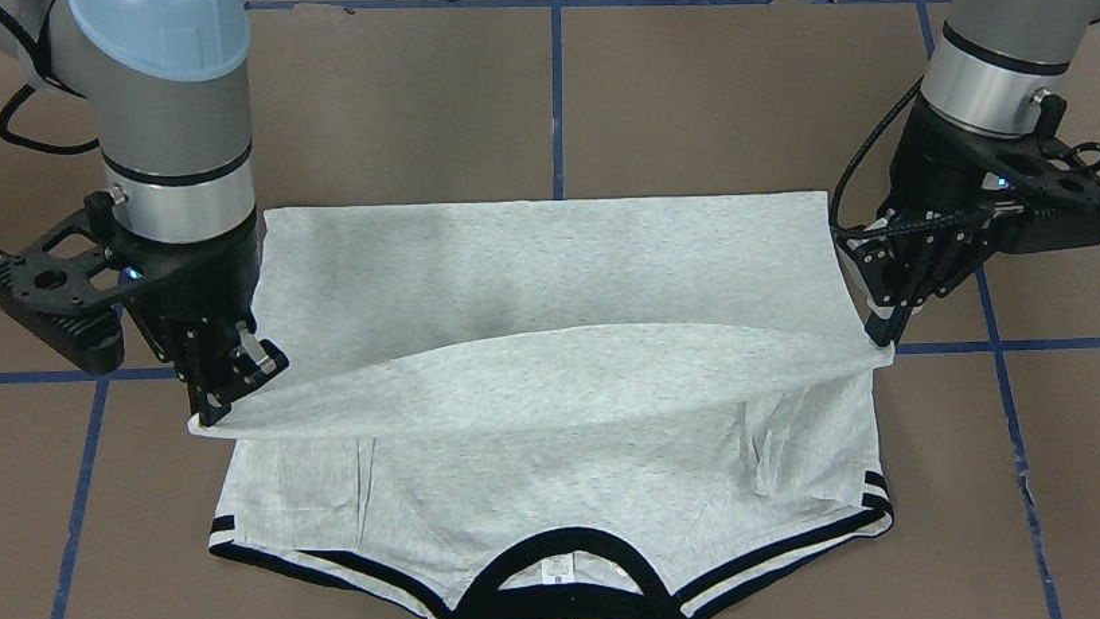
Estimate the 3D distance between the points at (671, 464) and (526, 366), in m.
0.16
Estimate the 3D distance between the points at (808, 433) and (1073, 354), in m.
0.27
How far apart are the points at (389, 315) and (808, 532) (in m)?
0.41
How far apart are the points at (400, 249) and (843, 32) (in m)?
0.53
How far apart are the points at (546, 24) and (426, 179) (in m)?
0.22
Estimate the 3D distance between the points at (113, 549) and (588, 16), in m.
0.66
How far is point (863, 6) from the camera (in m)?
1.01
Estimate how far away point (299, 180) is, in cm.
89.7
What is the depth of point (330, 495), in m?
0.77
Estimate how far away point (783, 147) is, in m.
0.94
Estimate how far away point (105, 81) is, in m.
0.46
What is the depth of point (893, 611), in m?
0.76
